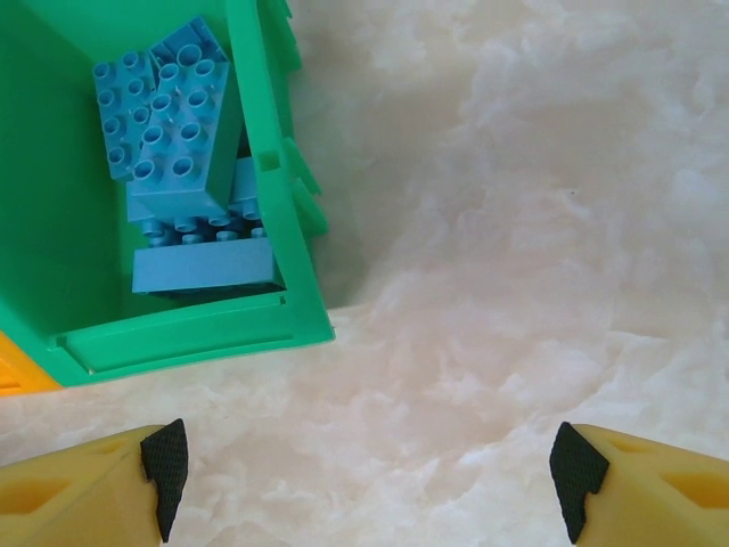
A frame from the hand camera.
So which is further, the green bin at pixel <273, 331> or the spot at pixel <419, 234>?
the spot at pixel <419, 234>
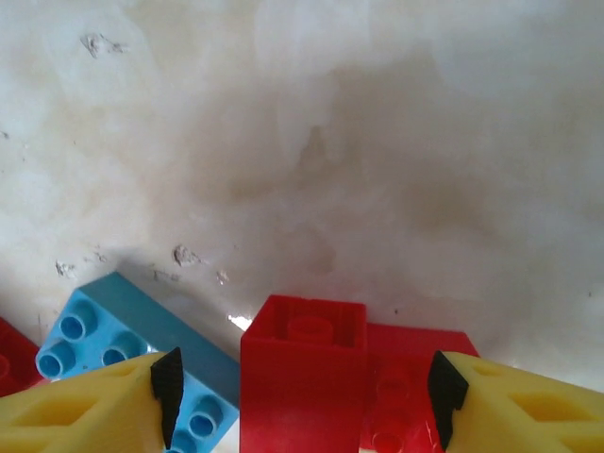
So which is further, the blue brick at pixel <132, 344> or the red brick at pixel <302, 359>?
the blue brick
